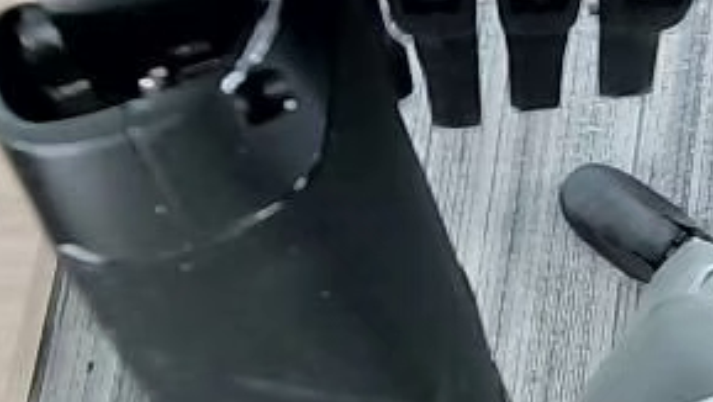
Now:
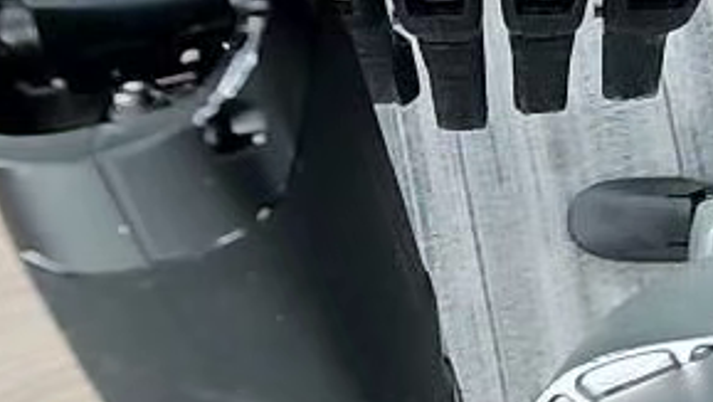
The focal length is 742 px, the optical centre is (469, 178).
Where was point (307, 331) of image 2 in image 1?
on the gripper
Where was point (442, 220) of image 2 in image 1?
hidden
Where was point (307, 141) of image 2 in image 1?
on the gripper
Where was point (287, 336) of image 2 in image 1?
on the gripper
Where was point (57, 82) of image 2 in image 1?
on the gripper
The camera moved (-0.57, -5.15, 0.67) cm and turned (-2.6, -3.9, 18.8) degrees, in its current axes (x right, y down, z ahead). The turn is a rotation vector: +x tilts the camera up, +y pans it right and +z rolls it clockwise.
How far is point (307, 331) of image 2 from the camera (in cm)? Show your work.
Same point in image 1: it moves with the camera, so can't triangulate
Depth ≈ 7.5 cm
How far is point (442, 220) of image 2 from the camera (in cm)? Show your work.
Same point in image 1: hidden, so can't triangulate
Depth ≈ 65.3 cm
